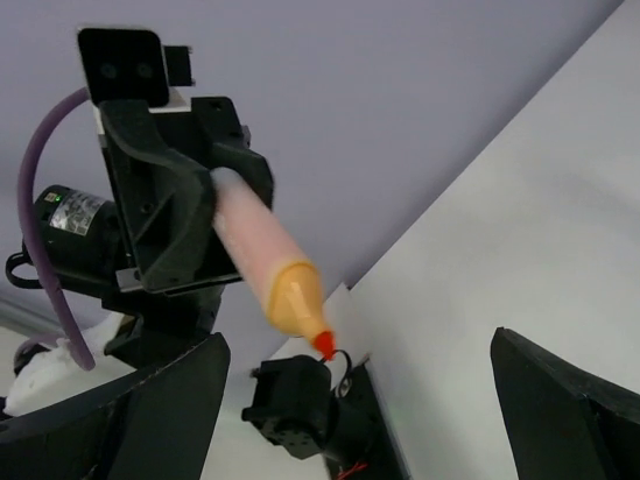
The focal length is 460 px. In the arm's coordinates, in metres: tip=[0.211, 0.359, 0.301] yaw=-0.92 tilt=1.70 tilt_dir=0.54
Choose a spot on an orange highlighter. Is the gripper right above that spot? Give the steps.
Orange highlighter: pixel (283, 279)
Where the gripper would land: (359, 342)
Offset right in the image ≈ 0.008 m (measured parallel to the ground, though from here the point appears left of the landing spot)
Offset up in the image ≈ -0.007 m (measured parallel to the ground, though from here the point appears above the landing spot)
Image right, in the arm's axes = (cos(yaw), sin(yaw)) = (cos(-0.92), sin(-0.92)) = (0.606, -0.796)
Image up, in the arm's axes = (-sin(yaw), cos(yaw)) = (0.796, 0.606)
Move = offset right × image right + offset up × image up = 0.008 × (0.606, -0.796) + (-0.007) × (0.796, 0.606) = (-0.001, -0.011) m
Goal = tip + move = (0.211, 0.359) + (-0.001, -0.011) = (0.210, 0.348) m
Distance to move = √((-0.001)² + (-0.011)²) = 0.011 m
Lined up (within 0.02 m)? 0.011 < 0.02, so yes
